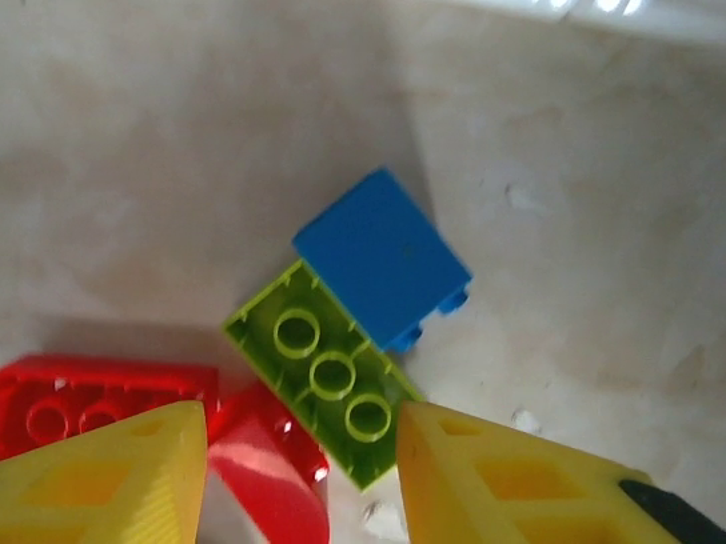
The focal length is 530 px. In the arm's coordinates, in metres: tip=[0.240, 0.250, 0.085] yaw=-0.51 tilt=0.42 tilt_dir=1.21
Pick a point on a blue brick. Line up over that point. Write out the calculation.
Blue brick: at (374, 250)
Going straight down, the gripper lands at: (314, 345)
Gap right in the image ≈ 0.017 m
Gap up in the image ≈ 0.028 m
Image right, in the arm's axes = (cos(yaw), sin(yaw)) = (cos(-0.51), sin(-0.51)) = (0.873, -0.488)
Image up, in the arm's axes = (-sin(yaw), cos(yaw)) = (0.488, 0.873)
Move = gap right · image right + gap up · image up = 0.017 · (0.873, -0.488) + 0.028 · (0.488, 0.873) = (0.029, 0.016) m
Target = tip + move = (0.240, 0.250) + (0.029, 0.016) = (0.269, 0.266) m
Length of the move = √(0.029² + 0.016²) = 0.033 m
Lined up before moving (within 0.02 m)? 0.033 ≥ 0.02, so no
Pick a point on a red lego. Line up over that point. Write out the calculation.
Red lego: at (51, 398)
Going straight down, the gripper lands at: (314, 345)
Gap right in the image ≈ -0.077 m
Gap up in the image ≈ -0.016 m
Image right, in the arm's axes = (cos(yaw), sin(yaw)) = (cos(-0.51), sin(-0.51)) = (0.873, -0.488)
Image up, in the arm's axes = (-sin(yaw), cos(yaw)) = (0.488, 0.873)
Move = gap right · image right + gap up · image up = -0.077 · (0.873, -0.488) + (-0.016) · (0.488, 0.873) = (-0.075, 0.024) m
Target = tip + move = (0.240, 0.250) + (-0.075, 0.024) = (0.165, 0.274) m
Length of the move = √((-0.075)² + 0.024²) = 0.079 m
Lined up before moving (within 0.02 m)? 0.079 ≥ 0.02, so no
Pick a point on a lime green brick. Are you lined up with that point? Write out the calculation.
Lime green brick: at (342, 387)
Going straight down, the gripper lands at: (314, 345)
Gap right in the image ≈ 0.008 m
Gap up in the image ≈ -0.013 m
Image right, in the arm's axes = (cos(yaw), sin(yaw)) = (cos(-0.51), sin(-0.51)) = (0.873, -0.488)
Image up, in the arm's axes = (-sin(yaw), cos(yaw)) = (0.488, 0.873)
Move = gap right · image right + gap up · image up = 0.008 · (0.873, -0.488) + (-0.013) · (0.488, 0.873) = (0.001, -0.015) m
Target = tip + move = (0.240, 0.250) + (0.001, -0.015) = (0.241, 0.235) m
Length of the move = √(0.001² + (-0.015)²) = 0.015 m
Lined up (within 0.02 m)? 0.015 < 0.02, so yes
